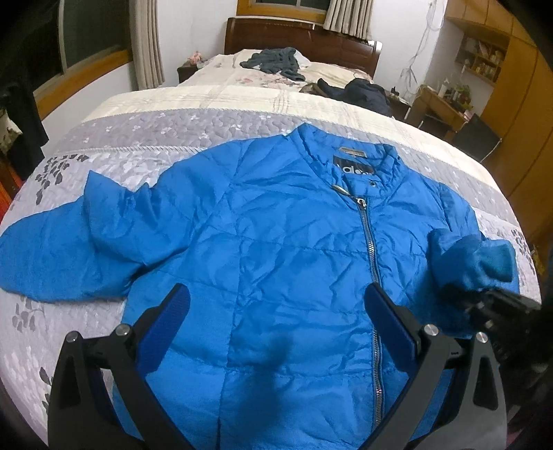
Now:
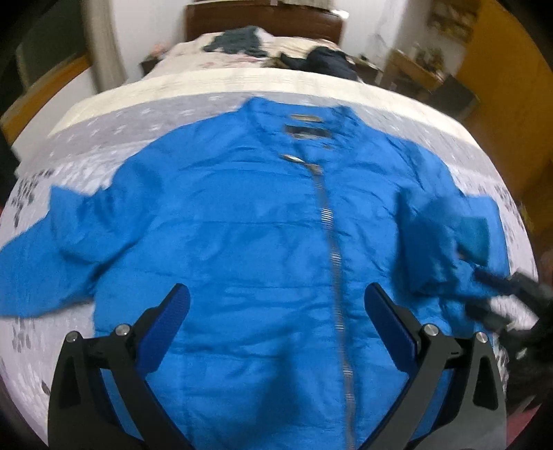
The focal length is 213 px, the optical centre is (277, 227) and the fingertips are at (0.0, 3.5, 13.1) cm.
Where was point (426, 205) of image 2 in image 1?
[453, 245]
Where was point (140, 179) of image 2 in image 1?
[191, 186]
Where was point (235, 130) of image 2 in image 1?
[287, 154]
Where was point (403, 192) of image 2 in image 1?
[434, 232]
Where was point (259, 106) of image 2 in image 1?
[310, 134]
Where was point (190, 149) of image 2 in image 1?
[243, 166]
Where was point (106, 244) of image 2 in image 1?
[151, 245]
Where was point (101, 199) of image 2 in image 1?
[146, 197]
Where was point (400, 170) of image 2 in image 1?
[433, 212]
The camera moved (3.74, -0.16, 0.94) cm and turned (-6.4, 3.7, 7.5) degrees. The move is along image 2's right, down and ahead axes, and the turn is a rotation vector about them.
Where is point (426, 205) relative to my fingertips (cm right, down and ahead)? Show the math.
Same point in image 1: (453, 245)
Lens distortion: too large to triangulate
Depth ≈ 20.1 cm
Right of the camera ≈ 17.2 cm
Down from the camera ≈ -2.5 cm
From the fingertips = (right, down, depth) − fingertips = (17.2, -2.5, 20.1) − (0.0, 3.5, 13.1) = (17.2, -6.0, 7.0) cm
If I closed now, would that point be between the fingertips? no
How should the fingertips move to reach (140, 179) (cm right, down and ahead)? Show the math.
Same point in image 1: (191, 186)
Lens distortion: too large to triangulate
Depth ≈ 20.1 cm
Right of the camera ≈ -15.6 cm
Down from the camera ≈ -5.4 cm
From the fingertips = (right, down, depth) − fingertips = (-15.6, -5.4, 20.1) − (0.0, 3.5, 13.1) = (-15.6, -8.9, 7.0) cm
If I closed now, would that point be between the fingertips? no
